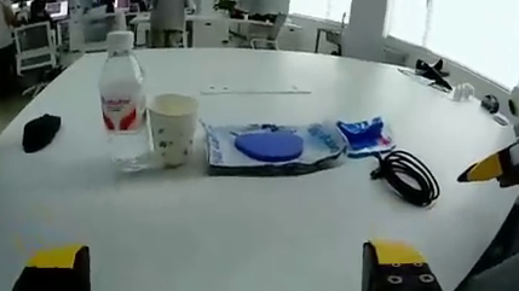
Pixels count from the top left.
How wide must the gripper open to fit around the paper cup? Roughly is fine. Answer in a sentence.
The paper cup is approximately 53 mm in width.
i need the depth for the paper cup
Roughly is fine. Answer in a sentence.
Seen from the camera, the paper cup lies at a depth of 307 mm.
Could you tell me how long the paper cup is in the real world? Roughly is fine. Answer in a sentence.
In the real world, the longest dimension of the paper cup is about 99 mm.
